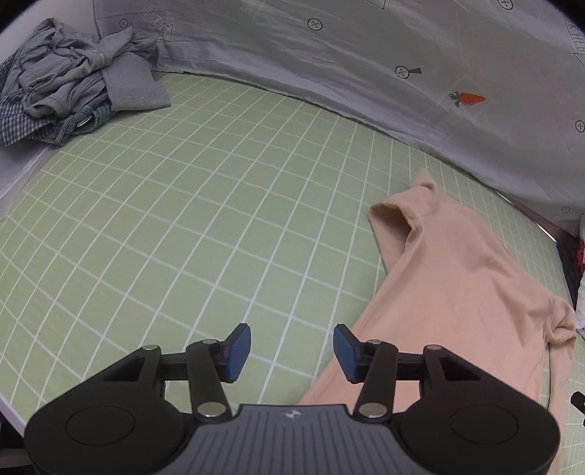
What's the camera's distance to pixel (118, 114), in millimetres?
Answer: 364 millimetres
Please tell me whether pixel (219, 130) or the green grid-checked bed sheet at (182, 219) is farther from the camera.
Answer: pixel (219, 130)
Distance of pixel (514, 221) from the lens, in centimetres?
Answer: 46.0 centimetres
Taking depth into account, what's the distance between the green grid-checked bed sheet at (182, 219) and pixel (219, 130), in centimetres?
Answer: 18.4 centimetres
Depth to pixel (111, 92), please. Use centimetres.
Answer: 32.1 centimetres
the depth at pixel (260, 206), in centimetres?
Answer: 31.2 centimetres
